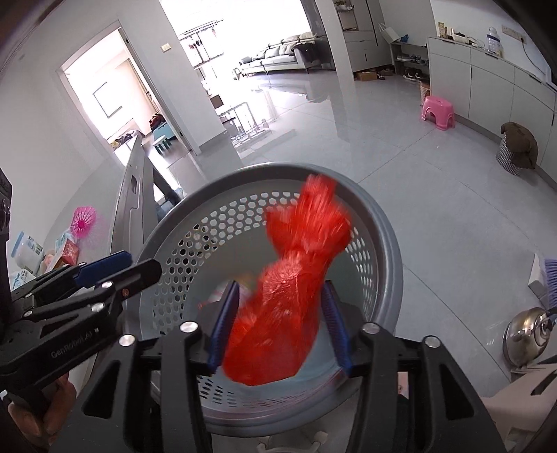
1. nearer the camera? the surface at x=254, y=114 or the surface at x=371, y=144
The surface at x=371, y=144
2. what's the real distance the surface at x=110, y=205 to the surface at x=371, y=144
Roughly 1.59 m
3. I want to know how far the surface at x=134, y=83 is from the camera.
Roughly 3.48 m
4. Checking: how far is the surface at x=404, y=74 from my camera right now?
Roughly 2.19 m
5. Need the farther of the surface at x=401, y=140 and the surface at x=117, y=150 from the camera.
The surface at x=401, y=140
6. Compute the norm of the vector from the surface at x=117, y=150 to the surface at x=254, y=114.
Roughly 2.13 m
